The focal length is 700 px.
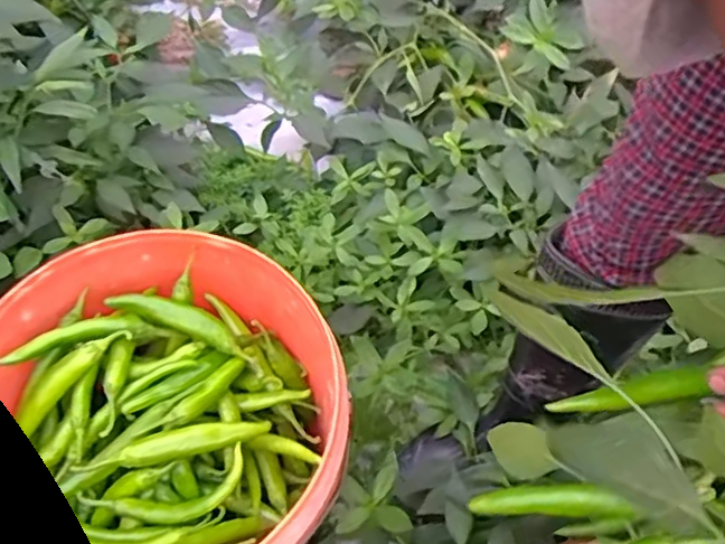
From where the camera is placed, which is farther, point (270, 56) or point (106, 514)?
point (270, 56)

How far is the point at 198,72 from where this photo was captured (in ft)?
4.442

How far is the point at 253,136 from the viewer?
4.377 feet

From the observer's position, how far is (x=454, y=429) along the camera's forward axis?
2.764 feet

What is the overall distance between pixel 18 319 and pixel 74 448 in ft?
0.400

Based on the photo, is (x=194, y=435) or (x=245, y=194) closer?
(x=194, y=435)

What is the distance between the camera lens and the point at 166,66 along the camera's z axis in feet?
4.645

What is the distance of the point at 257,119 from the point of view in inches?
51.73

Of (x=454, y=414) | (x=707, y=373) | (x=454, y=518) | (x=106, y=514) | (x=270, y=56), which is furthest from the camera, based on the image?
(x=270, y=56)

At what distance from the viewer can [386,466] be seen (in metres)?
0.616

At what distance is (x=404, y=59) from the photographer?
1.242 m

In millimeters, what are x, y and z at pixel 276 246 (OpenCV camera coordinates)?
(-126, -37, 1031)

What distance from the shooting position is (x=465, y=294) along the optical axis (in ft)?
2.938

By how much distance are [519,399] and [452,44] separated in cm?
73.5

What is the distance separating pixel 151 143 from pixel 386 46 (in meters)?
0.558

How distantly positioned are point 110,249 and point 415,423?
465 millimetres

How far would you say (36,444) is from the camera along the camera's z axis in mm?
590

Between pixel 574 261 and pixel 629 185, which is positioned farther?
pixel 574 261

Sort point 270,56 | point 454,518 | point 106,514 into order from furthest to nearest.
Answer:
point 270,56, point 454,518, point 106,514

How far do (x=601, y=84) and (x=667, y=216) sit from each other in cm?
57.9

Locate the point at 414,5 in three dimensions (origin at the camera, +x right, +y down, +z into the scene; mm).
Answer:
(91, -468, 1226)

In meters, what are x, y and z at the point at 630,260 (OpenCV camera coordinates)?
(0.217, -0.010, 0.566)

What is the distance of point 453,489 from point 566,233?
272 millimetres
